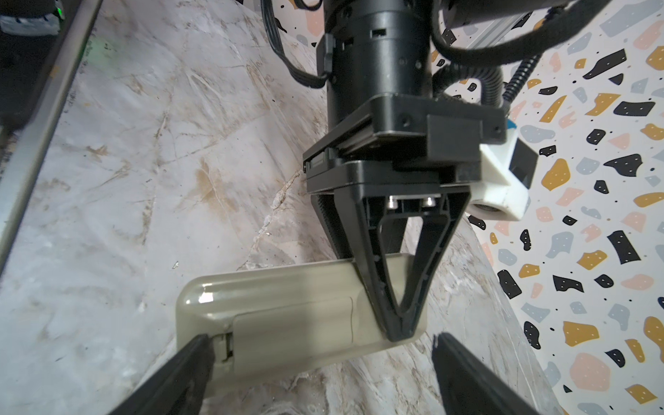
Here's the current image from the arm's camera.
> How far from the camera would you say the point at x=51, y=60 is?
18.0 cm
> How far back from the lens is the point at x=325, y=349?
11.4 cm
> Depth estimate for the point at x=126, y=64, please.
22.2 cm
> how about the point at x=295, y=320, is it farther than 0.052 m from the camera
yes
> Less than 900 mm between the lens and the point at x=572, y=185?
yes
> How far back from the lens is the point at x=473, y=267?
49.9 cm
